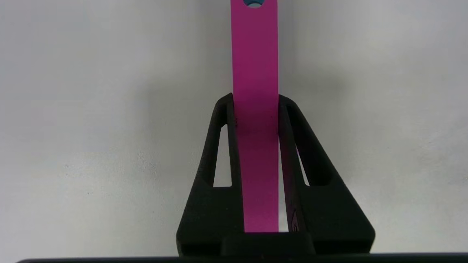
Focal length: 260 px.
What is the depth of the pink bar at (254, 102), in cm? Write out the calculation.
Physical span ~ 1.9 cm
Opposite edges: (234, 103), (278, 102)
Apparent span = sqrt((278 - 234)**2 + (103 - 102)**2) = 44 px
Distance = focal length * physical span / apparent span = 260 * 1.9 / 44 = 11.2 cm
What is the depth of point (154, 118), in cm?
13.8
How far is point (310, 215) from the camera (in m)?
0.069
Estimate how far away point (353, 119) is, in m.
0.137
